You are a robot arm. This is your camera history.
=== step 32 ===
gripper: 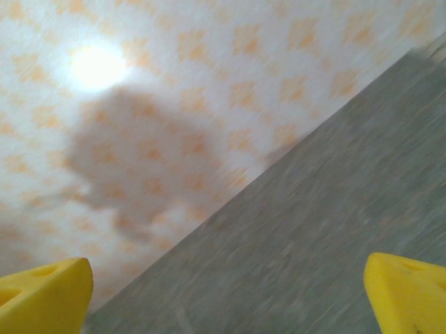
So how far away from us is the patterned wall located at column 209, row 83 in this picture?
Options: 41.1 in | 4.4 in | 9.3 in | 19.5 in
19.5 in
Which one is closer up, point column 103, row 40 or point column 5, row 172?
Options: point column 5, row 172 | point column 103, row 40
point column 103, row 40
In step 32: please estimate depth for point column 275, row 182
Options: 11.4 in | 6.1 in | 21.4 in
21.4 in
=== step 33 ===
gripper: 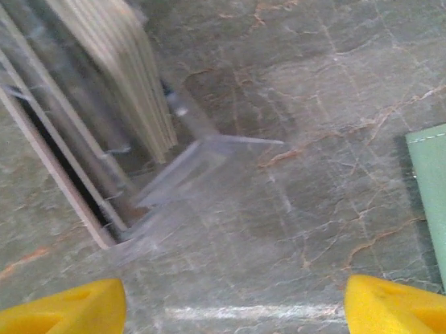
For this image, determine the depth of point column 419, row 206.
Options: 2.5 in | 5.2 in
5.2 in
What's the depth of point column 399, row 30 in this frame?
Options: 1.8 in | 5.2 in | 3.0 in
5.2 in
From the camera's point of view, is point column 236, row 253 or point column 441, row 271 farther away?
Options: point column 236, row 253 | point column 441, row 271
point column 236, row 253
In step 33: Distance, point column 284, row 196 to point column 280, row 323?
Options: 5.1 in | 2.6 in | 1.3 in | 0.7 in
2.6 in
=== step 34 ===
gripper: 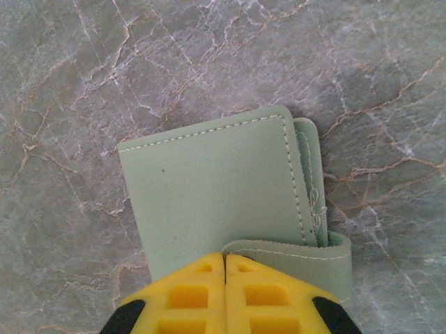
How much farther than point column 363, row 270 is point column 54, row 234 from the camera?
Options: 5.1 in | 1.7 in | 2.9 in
2.9 in
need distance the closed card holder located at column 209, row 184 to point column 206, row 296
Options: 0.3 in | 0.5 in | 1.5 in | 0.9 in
1.5 in
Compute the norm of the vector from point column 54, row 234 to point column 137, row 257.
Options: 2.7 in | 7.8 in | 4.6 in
2.7 in
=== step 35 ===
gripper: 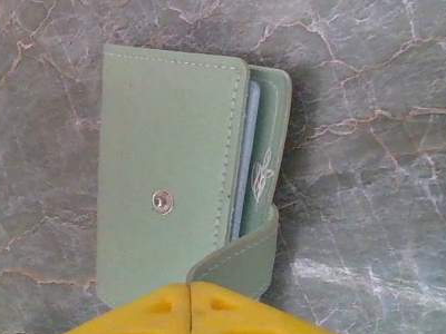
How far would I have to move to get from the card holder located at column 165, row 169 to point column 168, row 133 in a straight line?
0.5 in
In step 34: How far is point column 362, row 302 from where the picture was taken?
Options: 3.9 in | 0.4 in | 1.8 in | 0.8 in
3.9 in
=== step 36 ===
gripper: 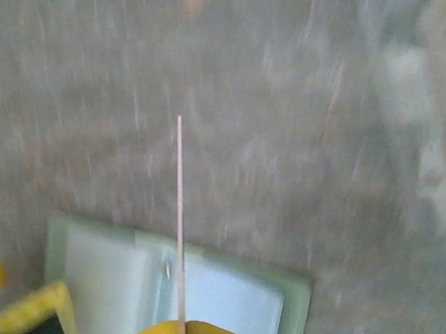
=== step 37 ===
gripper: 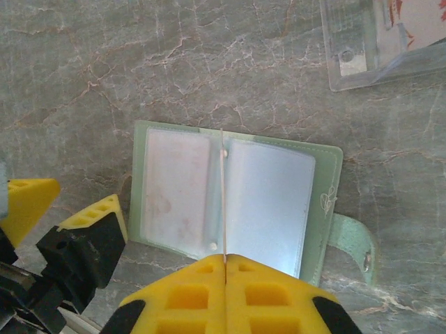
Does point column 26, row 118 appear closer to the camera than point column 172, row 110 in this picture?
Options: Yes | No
No
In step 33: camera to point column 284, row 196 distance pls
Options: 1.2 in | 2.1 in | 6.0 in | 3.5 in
6.0 in
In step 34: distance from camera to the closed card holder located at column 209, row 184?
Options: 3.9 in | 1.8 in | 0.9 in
3.9 in
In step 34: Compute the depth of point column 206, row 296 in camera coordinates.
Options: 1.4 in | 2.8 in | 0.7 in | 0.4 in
2.8 in
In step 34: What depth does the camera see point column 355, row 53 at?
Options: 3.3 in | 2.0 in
3.3 in
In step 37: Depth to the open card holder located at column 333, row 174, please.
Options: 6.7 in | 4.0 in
6.7 in
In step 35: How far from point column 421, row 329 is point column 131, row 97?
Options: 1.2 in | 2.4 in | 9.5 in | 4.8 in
4.8 in
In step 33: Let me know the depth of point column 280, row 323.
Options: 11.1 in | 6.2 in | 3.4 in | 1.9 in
6.2 in
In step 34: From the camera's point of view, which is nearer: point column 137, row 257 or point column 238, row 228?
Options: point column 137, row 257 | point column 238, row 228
point column 238, row 228
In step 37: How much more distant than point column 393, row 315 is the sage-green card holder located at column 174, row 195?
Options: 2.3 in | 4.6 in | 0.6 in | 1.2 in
2.3 in
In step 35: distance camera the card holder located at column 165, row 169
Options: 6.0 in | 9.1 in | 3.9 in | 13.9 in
6.0 in
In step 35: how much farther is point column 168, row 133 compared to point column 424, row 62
0.9 in
